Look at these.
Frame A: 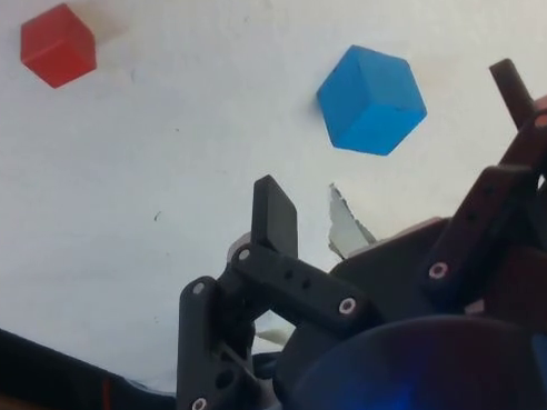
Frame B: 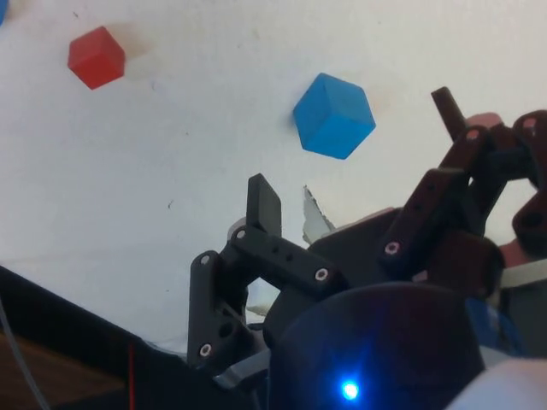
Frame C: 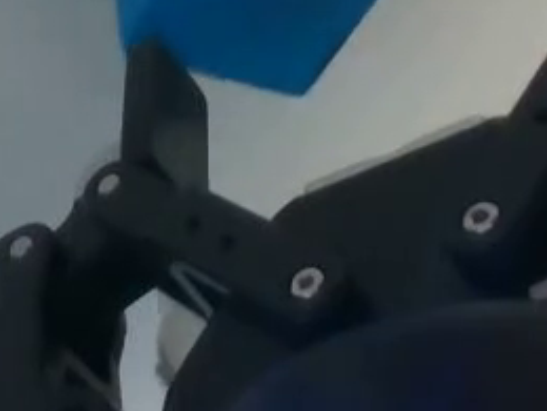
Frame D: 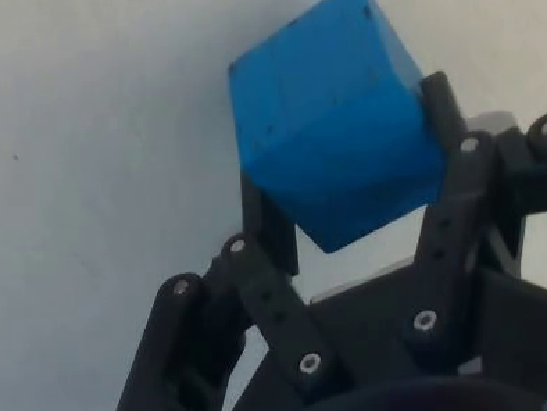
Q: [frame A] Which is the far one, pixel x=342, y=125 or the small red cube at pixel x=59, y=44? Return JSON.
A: {"estimate": "pixel x=342, y=125"}
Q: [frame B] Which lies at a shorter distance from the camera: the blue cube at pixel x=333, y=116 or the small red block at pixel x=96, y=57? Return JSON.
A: {"estimate": "small red block"}
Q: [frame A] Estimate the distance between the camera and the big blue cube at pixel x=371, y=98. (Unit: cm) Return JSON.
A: {"estimate_cm": 43.4}
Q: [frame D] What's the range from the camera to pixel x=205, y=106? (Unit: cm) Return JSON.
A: {"estimate_cm": 35.3}
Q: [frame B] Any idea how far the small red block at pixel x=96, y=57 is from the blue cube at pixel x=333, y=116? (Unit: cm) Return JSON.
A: {"estimate_cm": 19.1}
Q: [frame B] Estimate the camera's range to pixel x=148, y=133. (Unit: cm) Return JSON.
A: {"estimate_cm": 49.1}
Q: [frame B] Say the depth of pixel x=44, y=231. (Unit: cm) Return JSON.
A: {"estimate_cm": 59.5}
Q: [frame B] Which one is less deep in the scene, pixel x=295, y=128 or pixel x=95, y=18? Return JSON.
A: {"estimate": "pixel x=95, y=18"}
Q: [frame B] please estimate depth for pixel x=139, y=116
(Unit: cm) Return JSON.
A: {"estimate_cm": 47.1}
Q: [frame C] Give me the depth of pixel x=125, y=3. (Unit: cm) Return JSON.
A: {"estimate_cm": 28.9}
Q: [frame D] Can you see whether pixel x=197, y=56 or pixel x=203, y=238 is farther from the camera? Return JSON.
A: {"estimate": "pixel x=203, y=238"}
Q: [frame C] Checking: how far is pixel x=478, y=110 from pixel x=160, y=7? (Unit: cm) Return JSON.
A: {"estimate_cm": 15.3}
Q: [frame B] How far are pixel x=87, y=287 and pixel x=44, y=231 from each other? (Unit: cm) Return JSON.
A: {"estimate_cm": 14.7}
